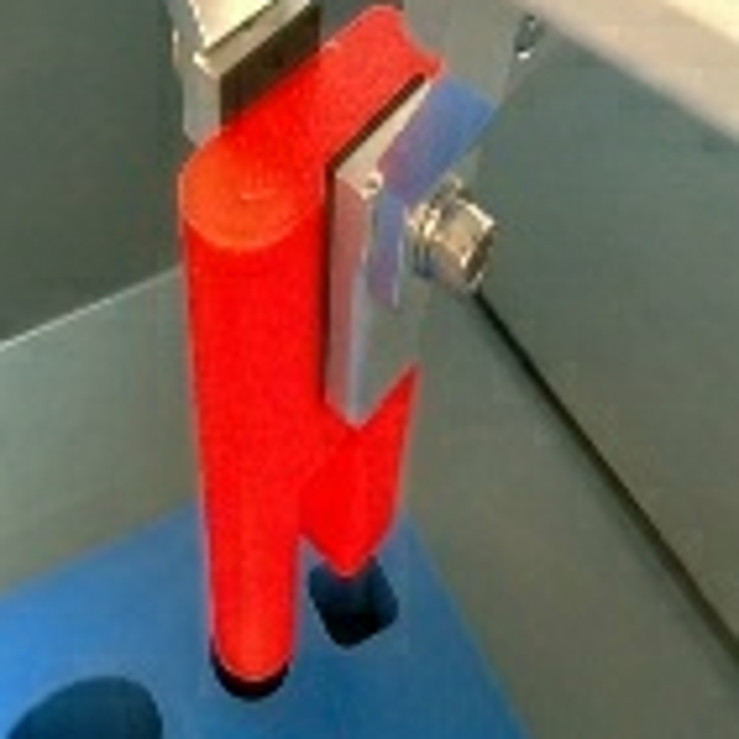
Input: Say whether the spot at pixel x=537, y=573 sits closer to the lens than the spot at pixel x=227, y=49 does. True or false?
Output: False
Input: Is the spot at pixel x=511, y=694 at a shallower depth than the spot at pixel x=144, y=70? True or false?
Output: True
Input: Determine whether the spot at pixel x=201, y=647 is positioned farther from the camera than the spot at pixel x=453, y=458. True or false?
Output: False
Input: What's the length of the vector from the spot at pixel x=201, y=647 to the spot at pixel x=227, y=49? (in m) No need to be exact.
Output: 0.14 m
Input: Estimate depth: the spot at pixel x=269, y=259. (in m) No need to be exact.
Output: 0.12 m
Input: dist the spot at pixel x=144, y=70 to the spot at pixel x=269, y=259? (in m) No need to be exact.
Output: 0.25 m
